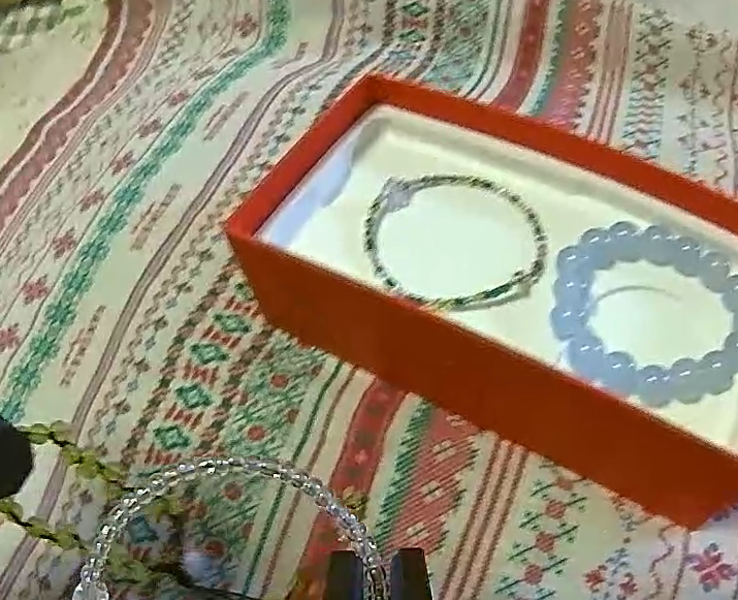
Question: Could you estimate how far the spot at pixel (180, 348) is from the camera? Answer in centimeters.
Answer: 23.7 centimetres

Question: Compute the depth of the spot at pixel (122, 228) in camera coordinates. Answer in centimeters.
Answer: 28.8 centimetres

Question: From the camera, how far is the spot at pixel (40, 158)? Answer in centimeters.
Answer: 36.8 centimetres

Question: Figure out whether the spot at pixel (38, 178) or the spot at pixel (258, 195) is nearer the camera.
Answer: the spot at pixel (258, 195)

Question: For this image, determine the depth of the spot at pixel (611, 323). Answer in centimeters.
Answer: 18.4 centimetres

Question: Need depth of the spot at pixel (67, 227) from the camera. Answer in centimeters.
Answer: 29.9 centimetres

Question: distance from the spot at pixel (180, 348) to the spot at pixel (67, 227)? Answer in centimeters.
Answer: 11.7 centimetres

